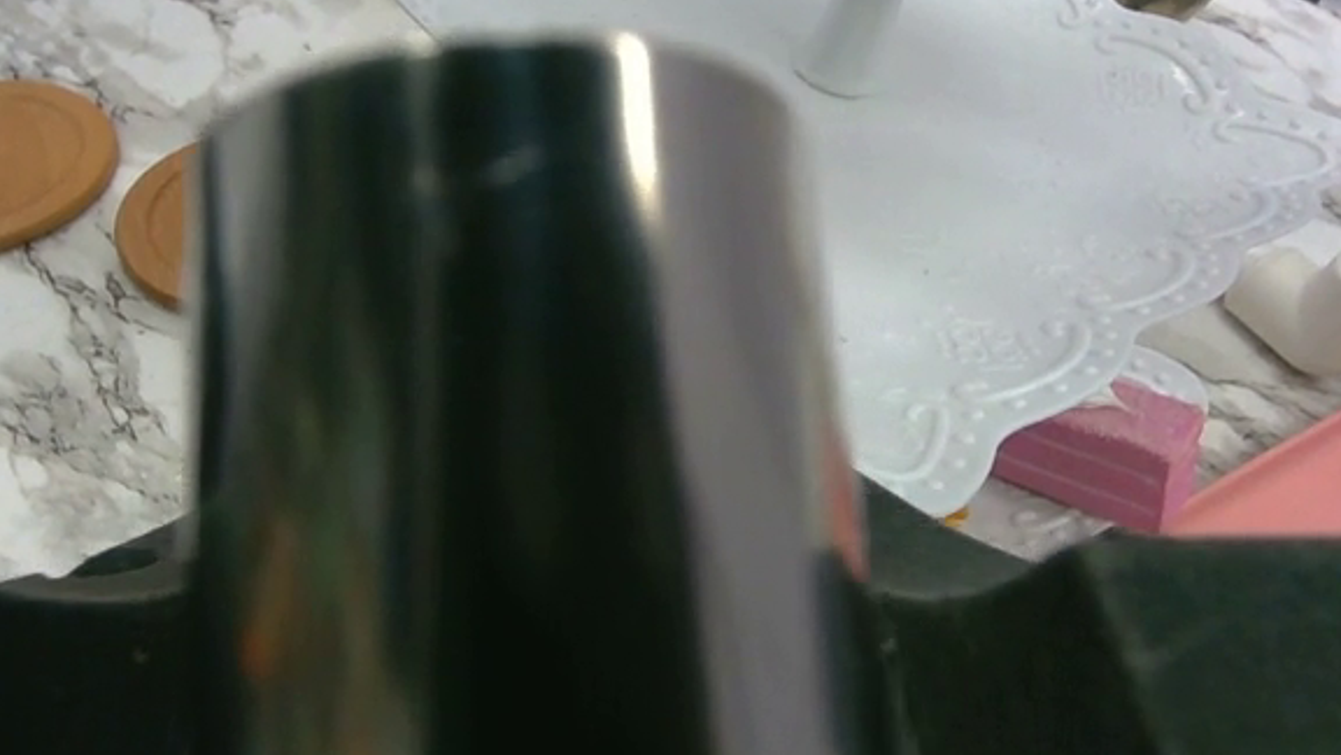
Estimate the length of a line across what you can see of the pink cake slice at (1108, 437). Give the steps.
Actual span ≈ 4.3 cm
Opposite edges: (1081, 508), (1130, 382)
Span in the image = √((1130 - 1081)² + (508 - 382)²) = 135 px
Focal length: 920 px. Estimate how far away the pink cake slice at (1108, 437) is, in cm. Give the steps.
Distance = focal length × actual span / span in the image = 920 × 4.3 / 135 = 29.3 cm
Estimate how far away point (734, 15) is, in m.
0.24
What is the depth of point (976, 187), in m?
0.21
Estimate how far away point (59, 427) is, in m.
0.28
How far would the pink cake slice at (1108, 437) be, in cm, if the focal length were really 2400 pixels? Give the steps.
Distance = focal length × actual span / span in the image = 2400 × 4.3 / 135 = 76.4 cm
